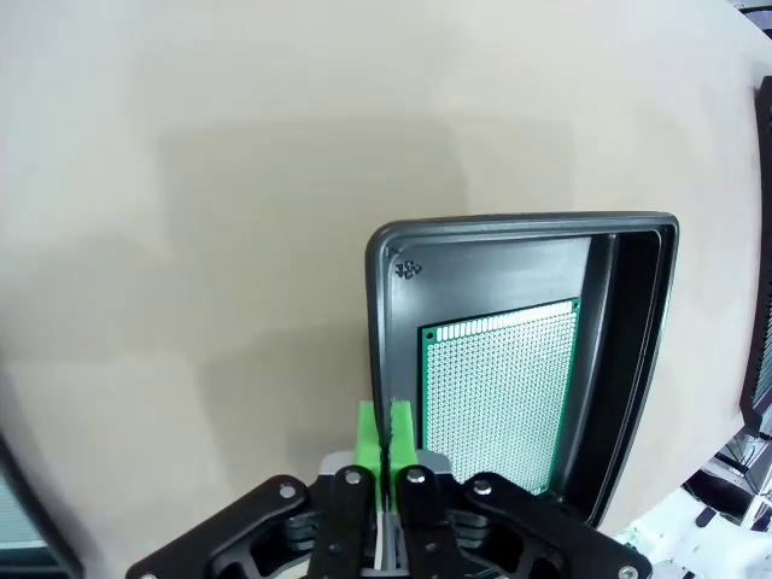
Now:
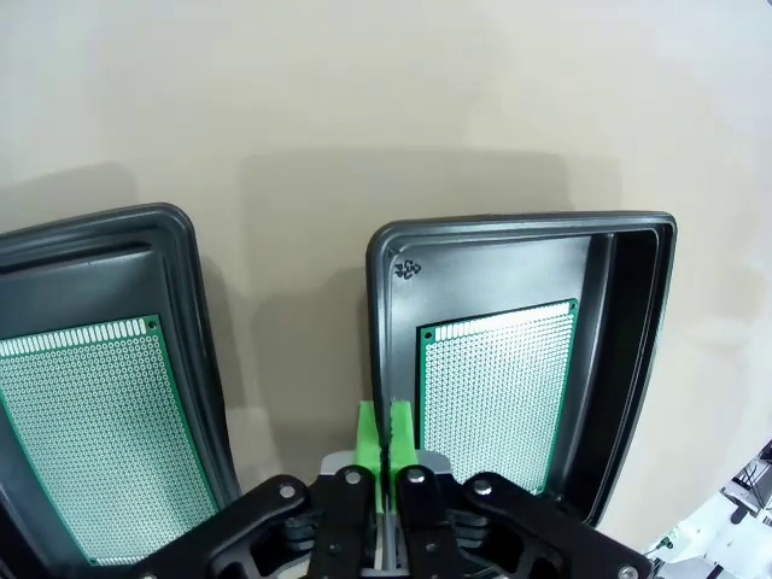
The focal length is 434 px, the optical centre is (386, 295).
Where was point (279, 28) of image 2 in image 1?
[0, 138]
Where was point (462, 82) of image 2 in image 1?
[143, 139]
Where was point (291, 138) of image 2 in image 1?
[15, 224]
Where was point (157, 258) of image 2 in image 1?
out of view
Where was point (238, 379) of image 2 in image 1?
[20, 410]
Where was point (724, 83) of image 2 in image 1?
[562, 49]
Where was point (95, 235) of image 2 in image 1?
out of view
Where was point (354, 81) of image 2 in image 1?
[51, 167]
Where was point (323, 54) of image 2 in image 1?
[29, 151]
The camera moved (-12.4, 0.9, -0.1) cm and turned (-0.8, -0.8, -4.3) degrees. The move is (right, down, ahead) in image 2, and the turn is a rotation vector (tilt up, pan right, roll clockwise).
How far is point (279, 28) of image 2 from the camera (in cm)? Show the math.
In image 1: (0, 138)
Lens distortion: too large to triangulate
Depth by eye ≈ 12.7 cm
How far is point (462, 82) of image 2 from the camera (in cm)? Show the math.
In image 1: (143, 139)
Lens distortion: too large to triangulate
Depth by eye ≈ 15.5 cm
